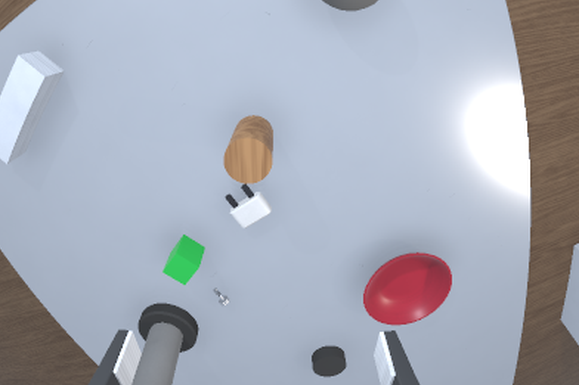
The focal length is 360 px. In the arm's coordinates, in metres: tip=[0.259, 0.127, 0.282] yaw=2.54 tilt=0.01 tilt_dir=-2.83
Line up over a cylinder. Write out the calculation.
Cylinder: pixel (250, 151)
Spot straight below the gripper: (267, 153)
Offset right in the picture ≈ -0.014 m
Offset up in the picture ≈ 0.003 m
Picture right, in the arm's axes = (cos(yaw), sin(yaw)) = (cos(2.54), sin(2.54)) = (-0.824, 0.566)
Picture up, in the arm's axes = (-sin(yaw), cos(yaw)) = (-0.566, -0.824)
Move = offset right * picture right + offset up * picture up = -0.014 * (-0.824, 0.566) + 0.003 * (-0.566, -0.824) = (0.010, -0.010) m
Target = tip + move = (0.259, 0.127) + (0.010, -0.010) = (0.269, 0.117) m
Length of the move = sqrt(0.010^2 + (-0.010)^2) = 0.014 m
Already lined up (within 0.02 m)? 0.014 < 0.02, so yes
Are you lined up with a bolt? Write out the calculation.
Bolt: pixel (222, 300)
Spot straight below the gripper: (267, 153)
Offset right in the picture ≈ -0.069 m
Offset up in the picture ≈ -0.226 m
Picture right, in the arm's axes = (cos(yaw), sin(yaw)) = (cos(2.54), sin(2.54)) = (-0.824, 0.566)
Picture up, in the arm's axes = (-sin(yaw), cos(yaw)) = (-0.566, -0.824)
Move = offset right * picture right + offset up * picture up = -0.069 * (-0.824, 0.566) + (-0.226) * (-0.566, -0.824) = (0.185, 0.147) m
Target = tip + move = (0.259, 0.127) + (0.185, 0.147) = (0.444, 0.274) m
Length of the move = sqrt(0.185^2 + 0.147^2) = 0.236 m
Lined up (within 0.02 m)? 0.236 >= 0.02, so no
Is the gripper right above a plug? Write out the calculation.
Plug: pixel (248, 207)
Spot straight below the gripper: (267, 153)
Offset right in the picture ≈ -0.025 m
Offset up in the picture ≈ -0.084 m
Picture right, in the arm's axes = (cos(yaw), sin(yaw)) = (cos(2.54), sin(2.54)) = (-0.824, 0.566)
Picture up, in the arm's axes = (-sin(yaw), cos(yaw)) = (-0.566, -0.824)
Move = offset right * picture right + offset up * picture up = -0.025 * (-0.824, 0.566) + (-0.084) * (-0.566, -0.824) = (0.068, 0.055) m
Target = tip + move = (0.259, 0.127) + (0.068, 0.055) = (0.327, 0.182) m
Length of the move = sqrt(0.068^2 + 0.055^2) = 0.087 m
Lined up (within 0.02 m)? 0.087 >= 0.02, so no
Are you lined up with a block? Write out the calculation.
Block: pixel (183, 260)
Spot straight below the gripper: (267, 153)
Offset right in the picture ≈ -0.101 m
Offset up in the picture ≈ -0.137 m
Picture right, in the arm's axes = (cos(yaw), sin(yaw)) = (cos(2.54), sin(2.54)) = (-0.824, 0.566)
Picture up, in the arm's axes = (-sin(yaw), cos(yaw)) = (-0.566, -0.824)
Move = offset right * picture right + offset up * picture up = -0.101 * (-0.824, 0.566) + (-0.137) * (-0.566, -0.824) = (0.161, 0.056) m
Target = tip + move = (0.259, 0.127) + (0.161, 0.056) = (0.420, 0.183) m
Length of the move = sqrt(0.161^2 + 0.056^2) = 0.170 m
Lined up (within 0.02 m)? 0.170 >= 0.02, so no
